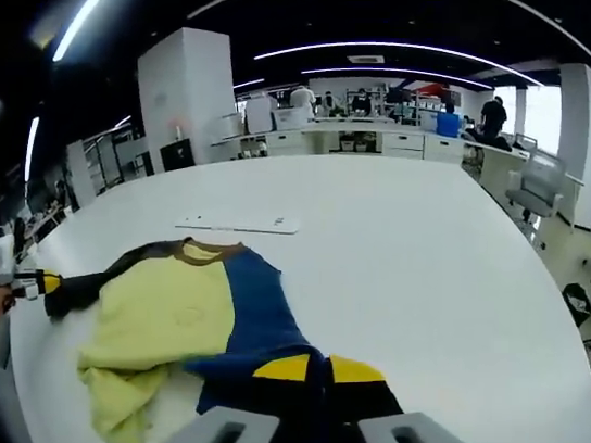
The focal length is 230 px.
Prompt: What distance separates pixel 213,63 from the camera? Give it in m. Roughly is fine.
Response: 2.57

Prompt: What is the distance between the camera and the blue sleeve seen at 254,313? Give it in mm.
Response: 223

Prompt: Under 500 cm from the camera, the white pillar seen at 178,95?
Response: Yep.

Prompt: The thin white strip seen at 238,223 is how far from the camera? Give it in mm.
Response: 430

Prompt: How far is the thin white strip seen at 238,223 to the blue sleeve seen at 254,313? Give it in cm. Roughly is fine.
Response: 24

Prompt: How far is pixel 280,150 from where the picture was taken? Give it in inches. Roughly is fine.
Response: 91

